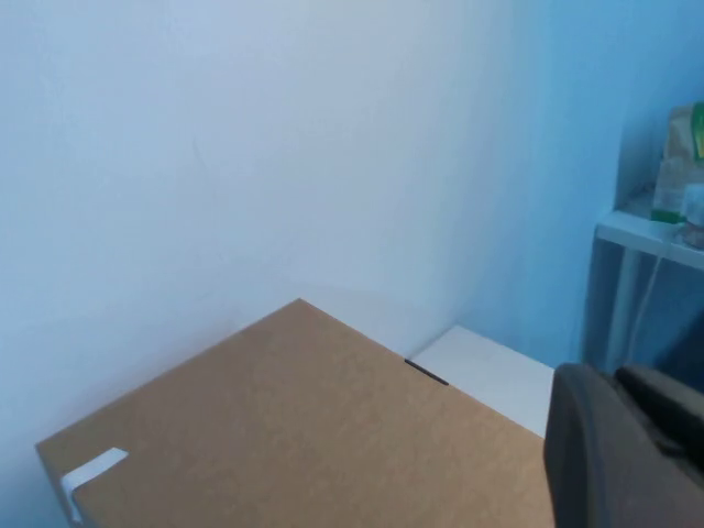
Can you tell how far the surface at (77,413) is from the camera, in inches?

23

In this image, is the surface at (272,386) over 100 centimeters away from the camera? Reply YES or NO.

NO

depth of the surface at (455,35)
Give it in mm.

818

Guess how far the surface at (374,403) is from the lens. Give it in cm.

55

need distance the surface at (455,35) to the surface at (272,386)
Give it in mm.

494

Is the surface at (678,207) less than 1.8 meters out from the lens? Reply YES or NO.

YES

